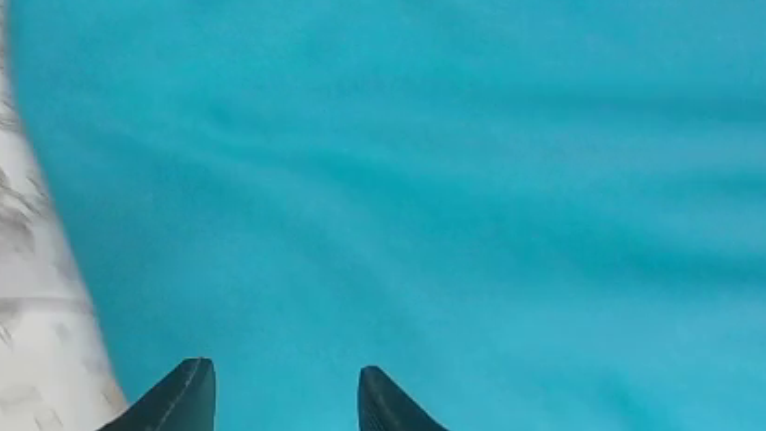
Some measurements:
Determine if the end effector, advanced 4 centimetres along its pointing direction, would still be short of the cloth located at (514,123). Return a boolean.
true

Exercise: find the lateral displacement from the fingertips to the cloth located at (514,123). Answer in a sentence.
The lateral offset of the cloth located at (514,123) from the gripper fingertips is 6.2 centimetres to the right.

